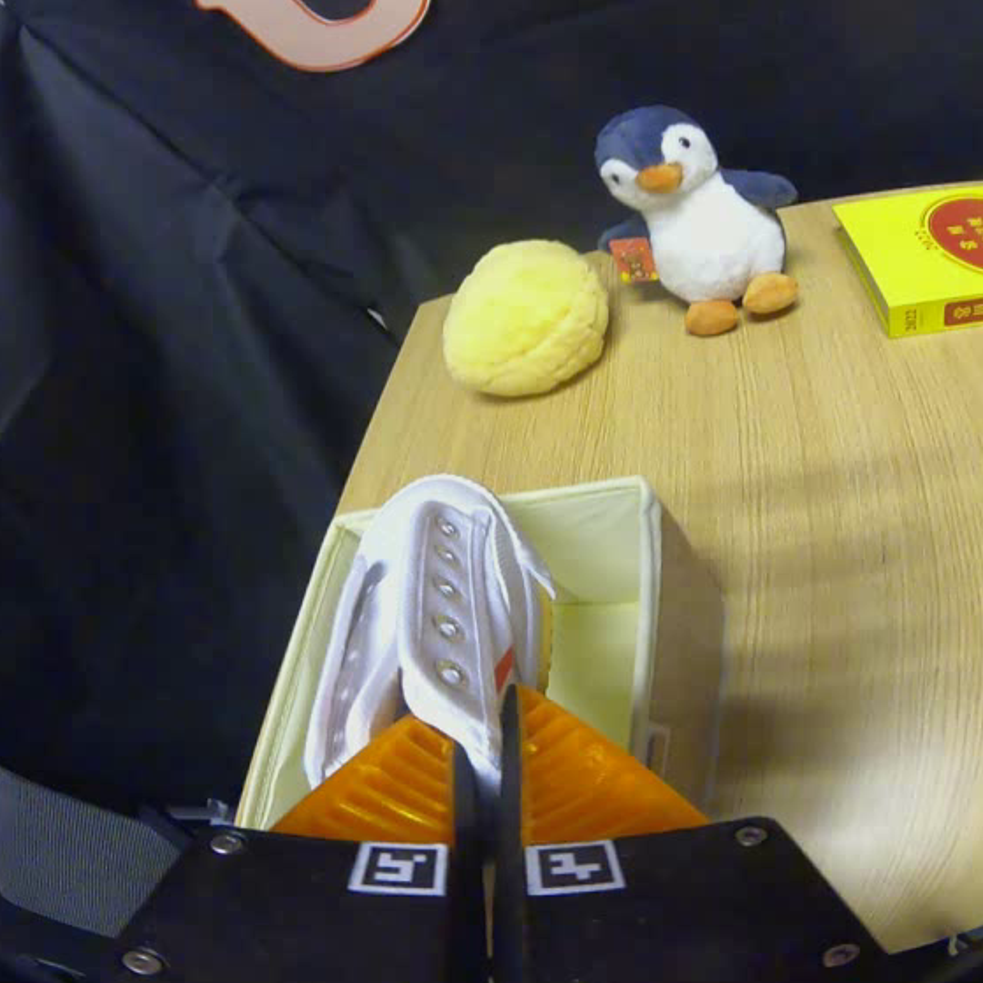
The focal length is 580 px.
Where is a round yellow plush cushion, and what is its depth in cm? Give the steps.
Pixel: (524, 329)
Endpoints: (447, 319), (607, 319)
Size in pixels = 607 - 447 = 160 px
Real size: about 14.2 cm
Depth = focal length * real size / size in pixels = 580 * 14.2 / 160 = 51.5 cm
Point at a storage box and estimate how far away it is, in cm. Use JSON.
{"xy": [672, 681], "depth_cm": 20.1}
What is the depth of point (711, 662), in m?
0.281
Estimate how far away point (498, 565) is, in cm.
16.6
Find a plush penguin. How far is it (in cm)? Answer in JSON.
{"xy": [704, 206], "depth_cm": 40.9}
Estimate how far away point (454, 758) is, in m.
0.105
